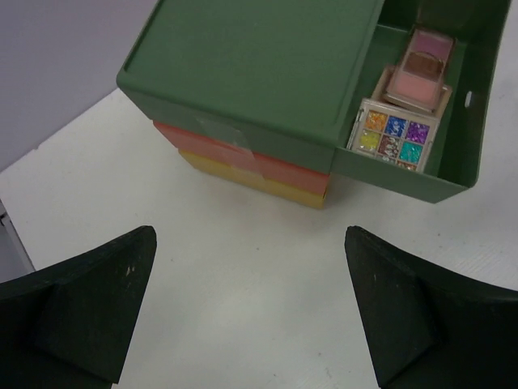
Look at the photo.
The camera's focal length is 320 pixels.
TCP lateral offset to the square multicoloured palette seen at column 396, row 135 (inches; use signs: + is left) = -5.1
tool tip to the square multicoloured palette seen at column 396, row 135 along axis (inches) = 5.7
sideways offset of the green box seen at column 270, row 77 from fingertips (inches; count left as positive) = -0.5
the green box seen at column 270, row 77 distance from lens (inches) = 10.3
